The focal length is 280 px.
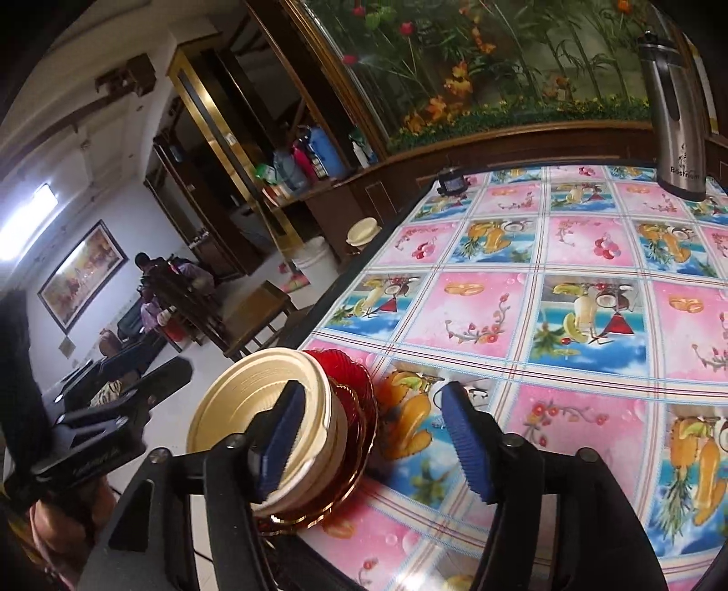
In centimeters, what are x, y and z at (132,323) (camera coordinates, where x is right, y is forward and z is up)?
(-381.8, 326.3, -17.4)

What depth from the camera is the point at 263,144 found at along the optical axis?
6.094 feet

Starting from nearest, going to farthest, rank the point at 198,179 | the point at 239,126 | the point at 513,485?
the point at 513,485
the point at 239,126
the point at 198,179

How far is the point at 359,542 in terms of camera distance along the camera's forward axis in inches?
6.66

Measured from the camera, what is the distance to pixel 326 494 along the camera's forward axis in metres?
0.183

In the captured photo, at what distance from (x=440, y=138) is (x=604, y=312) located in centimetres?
129.5

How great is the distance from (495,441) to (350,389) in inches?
7.61

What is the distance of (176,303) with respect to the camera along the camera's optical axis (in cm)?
97.2

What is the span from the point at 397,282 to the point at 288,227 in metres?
1.950

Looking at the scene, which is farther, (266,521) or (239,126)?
(239,126)

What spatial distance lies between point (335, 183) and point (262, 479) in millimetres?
1634

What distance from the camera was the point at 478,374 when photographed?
0.802ft

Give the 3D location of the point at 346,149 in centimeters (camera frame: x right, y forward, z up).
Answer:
(-14.7, 146.7, 97.5)

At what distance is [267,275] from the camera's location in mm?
3237

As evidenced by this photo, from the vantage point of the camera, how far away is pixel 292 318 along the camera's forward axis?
1.096 metres

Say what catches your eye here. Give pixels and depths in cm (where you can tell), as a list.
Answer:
- red plates [351, 373]: 26.4 cm
- amber plate [328, 509]: 16.6 cm
- cream bowls [255, 409]

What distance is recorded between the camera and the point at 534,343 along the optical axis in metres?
0.236

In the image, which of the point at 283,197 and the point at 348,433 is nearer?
the point at 348,433
